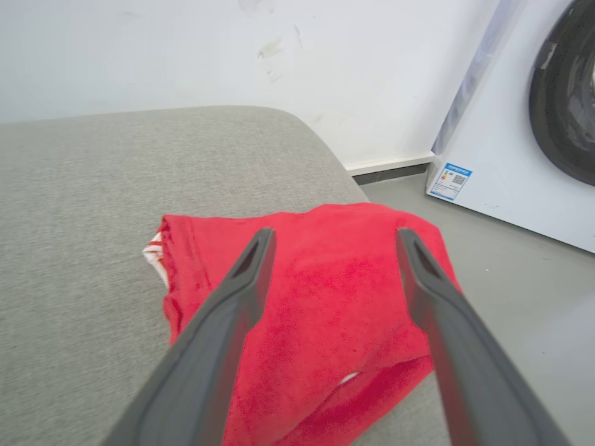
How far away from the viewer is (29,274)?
0.686ft

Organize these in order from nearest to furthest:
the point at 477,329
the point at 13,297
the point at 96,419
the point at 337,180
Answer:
the point at 477,329 → the point at 96,419 → the point at 13,297 → the point at 337,180

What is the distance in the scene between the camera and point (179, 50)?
0.485 m

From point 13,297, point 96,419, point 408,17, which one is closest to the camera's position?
point 96,419

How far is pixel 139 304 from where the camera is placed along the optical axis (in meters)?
0.203

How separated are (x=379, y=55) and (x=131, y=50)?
0.434 meters

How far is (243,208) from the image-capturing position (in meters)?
0.275

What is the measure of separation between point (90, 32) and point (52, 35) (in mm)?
45

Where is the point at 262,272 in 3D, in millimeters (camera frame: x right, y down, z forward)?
(-10, 14, 90)

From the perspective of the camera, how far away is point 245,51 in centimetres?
51.5

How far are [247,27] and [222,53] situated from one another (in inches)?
2.29

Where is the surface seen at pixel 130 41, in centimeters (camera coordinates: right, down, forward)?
(-24.1, -26.4, 45.6)

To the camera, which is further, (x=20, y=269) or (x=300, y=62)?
(x=300, y=62)

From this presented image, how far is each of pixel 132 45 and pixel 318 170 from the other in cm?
35.4

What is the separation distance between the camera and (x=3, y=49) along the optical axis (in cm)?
41.3

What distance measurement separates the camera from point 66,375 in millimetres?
173

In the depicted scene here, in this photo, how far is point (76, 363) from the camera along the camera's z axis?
17.6cm

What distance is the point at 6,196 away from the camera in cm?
25.5

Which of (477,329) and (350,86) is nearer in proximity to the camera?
(477,329)

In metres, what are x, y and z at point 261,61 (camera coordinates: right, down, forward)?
(-0.061, -0.282, 0.532)

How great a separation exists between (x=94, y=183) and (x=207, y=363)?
26.7cm

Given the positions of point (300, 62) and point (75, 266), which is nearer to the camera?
point (75, 266)

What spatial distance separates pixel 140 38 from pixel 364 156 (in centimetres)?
51.9
